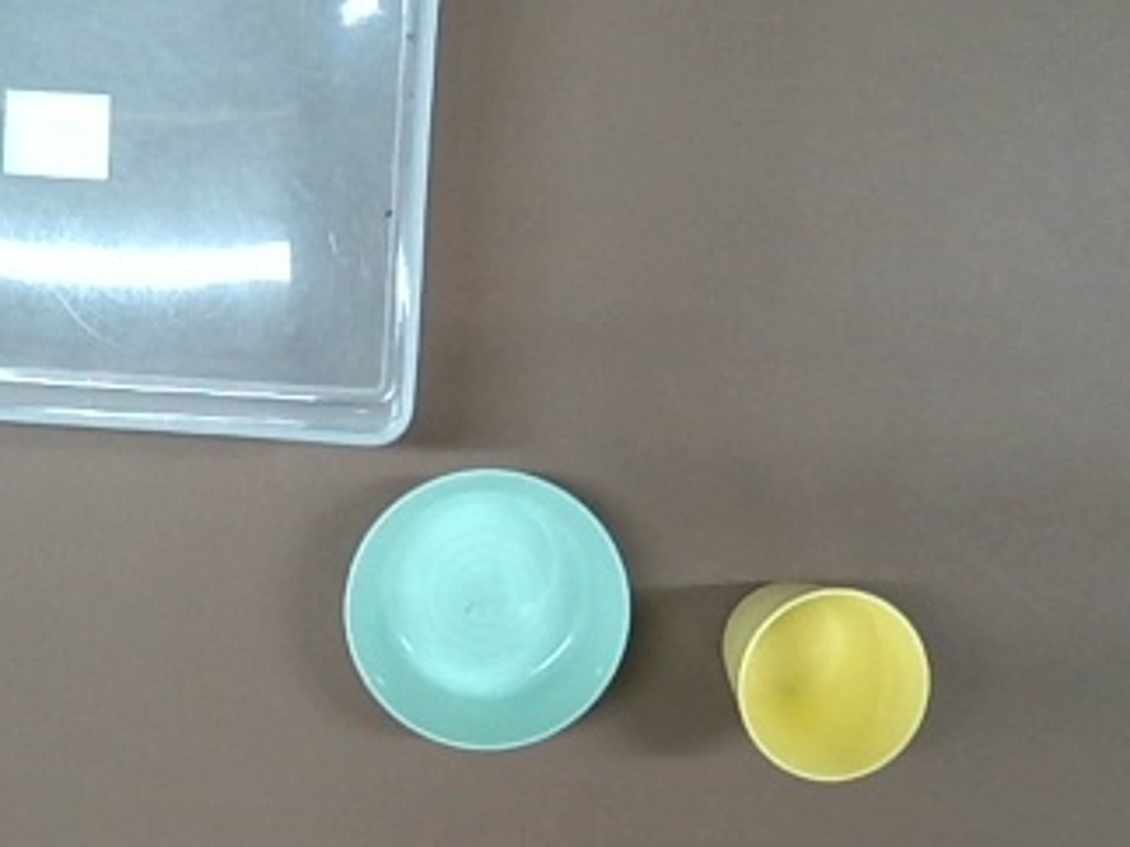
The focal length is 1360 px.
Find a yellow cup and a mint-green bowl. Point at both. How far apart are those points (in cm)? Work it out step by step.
Yellow cup: pixel (823, 659), depth ≈ 60.0 cm
Mint-green bowl: pixel (488, 603), depth ≈ 61.7 cm
Difference across the image ≈ 15.0 cm
Depth difference = 61.7 - 60.0 = 1.7 cm
Total distance = √(difference across the image² + depth difference²) = √(15.0² + 1.7²) = 15.1 cm
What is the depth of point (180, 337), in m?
0.600
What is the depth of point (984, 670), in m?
0.623
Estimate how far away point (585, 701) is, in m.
0.579
